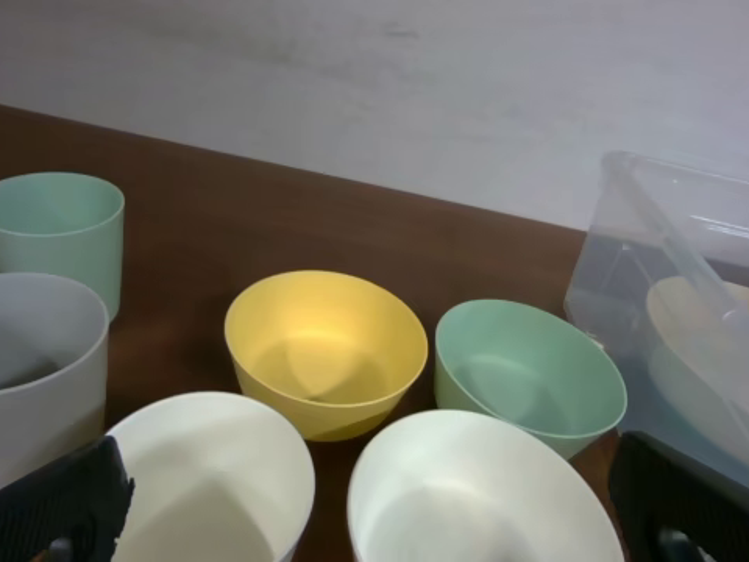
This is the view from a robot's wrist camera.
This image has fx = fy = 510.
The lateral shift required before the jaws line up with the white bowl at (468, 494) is 5 cm right.
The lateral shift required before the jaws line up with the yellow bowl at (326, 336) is 3 cm left.
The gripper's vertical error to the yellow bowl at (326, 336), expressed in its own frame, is 12 cm down.
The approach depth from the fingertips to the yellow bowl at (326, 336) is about 24 cm.
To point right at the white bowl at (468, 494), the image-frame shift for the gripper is down.
